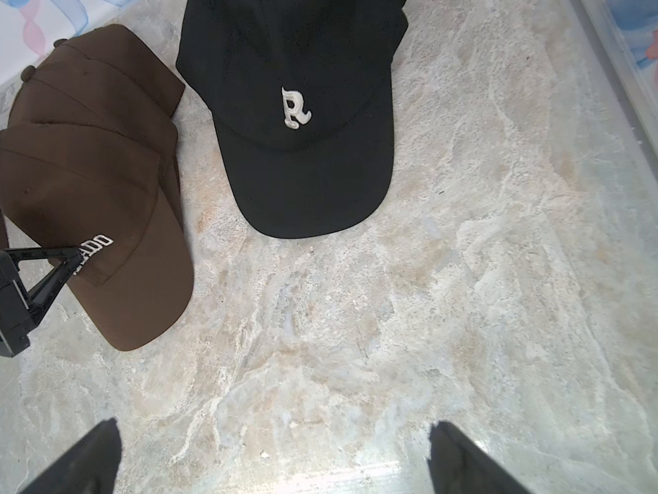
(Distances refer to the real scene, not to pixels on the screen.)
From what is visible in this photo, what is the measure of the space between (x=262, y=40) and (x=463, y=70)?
19.3cm

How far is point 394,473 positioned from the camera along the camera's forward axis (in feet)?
1.01

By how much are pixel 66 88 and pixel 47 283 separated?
16.3cm

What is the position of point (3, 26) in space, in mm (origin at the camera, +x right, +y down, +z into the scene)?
(-424, -270, 372)

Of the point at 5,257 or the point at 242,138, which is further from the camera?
the point at 242,138

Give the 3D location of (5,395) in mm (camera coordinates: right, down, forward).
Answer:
(-423, 182, 367)

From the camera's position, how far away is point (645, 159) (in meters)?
0.31

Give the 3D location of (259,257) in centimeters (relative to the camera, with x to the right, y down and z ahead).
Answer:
(-7.6, 1.0, 34.1)

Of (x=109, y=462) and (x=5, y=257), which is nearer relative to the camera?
(x=109, y=462)

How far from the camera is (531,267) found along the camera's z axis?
31.1 centimetres

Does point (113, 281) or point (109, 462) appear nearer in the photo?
point (109, 462)

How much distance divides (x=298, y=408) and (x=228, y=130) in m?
0.27

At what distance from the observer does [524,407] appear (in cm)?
30.2

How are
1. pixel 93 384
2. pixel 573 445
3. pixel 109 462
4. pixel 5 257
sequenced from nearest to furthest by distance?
pixel 109 462 → pixel 5 257 → pixel 573 445 → pixel 93 384

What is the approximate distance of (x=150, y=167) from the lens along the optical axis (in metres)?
0.31

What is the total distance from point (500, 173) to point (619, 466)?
23.3 cm

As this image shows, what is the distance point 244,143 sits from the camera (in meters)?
0.32

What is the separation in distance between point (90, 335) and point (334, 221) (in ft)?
1.05

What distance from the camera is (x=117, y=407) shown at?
346mm

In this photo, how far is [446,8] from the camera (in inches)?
13.38

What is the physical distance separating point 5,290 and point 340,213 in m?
0.28

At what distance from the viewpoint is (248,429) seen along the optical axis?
0.33 meters

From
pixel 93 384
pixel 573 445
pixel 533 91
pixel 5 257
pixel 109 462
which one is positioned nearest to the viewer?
pixel 109 462
